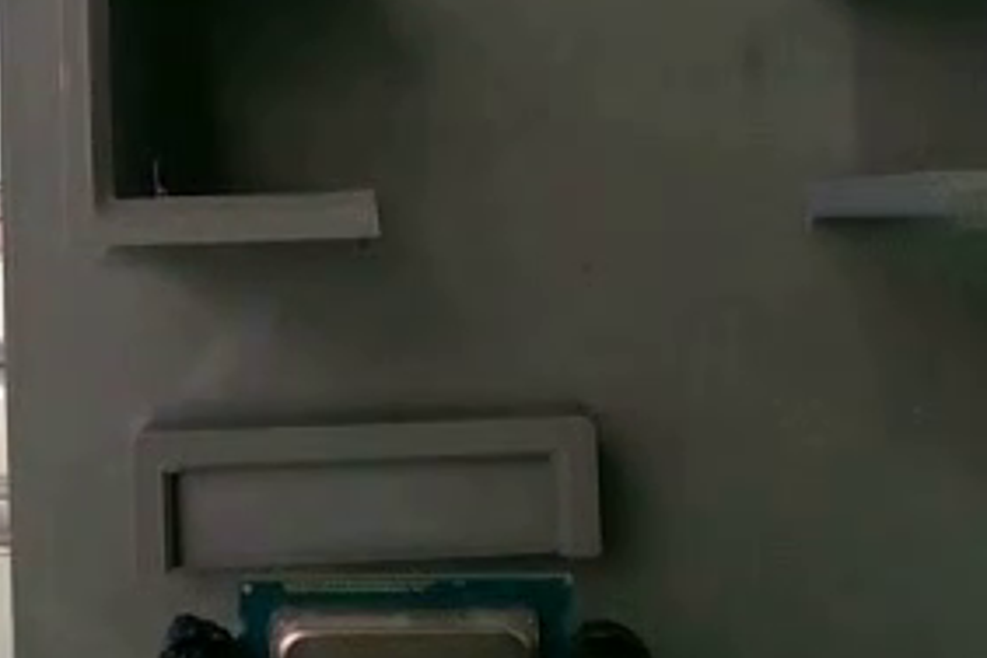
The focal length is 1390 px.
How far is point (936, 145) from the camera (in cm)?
18.8
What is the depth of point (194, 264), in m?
0.184
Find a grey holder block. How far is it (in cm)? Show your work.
Pixel: (344, 495)
Opposite edges: (136, 502), (595, 486)
Span in pixels = √((595 - 136)² + (502 - 486)²) = 459 px
Actual span ≈ 5.7 cm
Depth = focal length · actual span / span in pixels = 1390 · 5.7 / 459 = 17.3 cm
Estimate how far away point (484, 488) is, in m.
0.174
